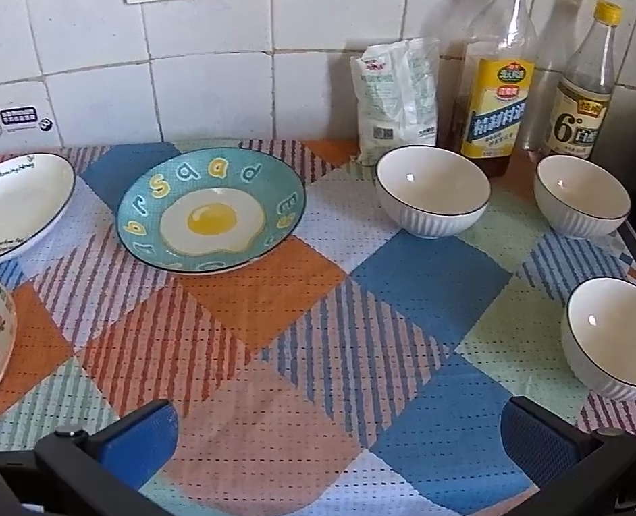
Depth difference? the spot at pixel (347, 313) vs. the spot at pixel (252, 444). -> approx. 9.3 centimeters
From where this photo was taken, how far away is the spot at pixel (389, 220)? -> approx. 52.8 centimeters
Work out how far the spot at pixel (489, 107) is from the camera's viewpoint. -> approx. 51.7 centimeters
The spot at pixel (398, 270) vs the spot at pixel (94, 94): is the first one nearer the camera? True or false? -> true
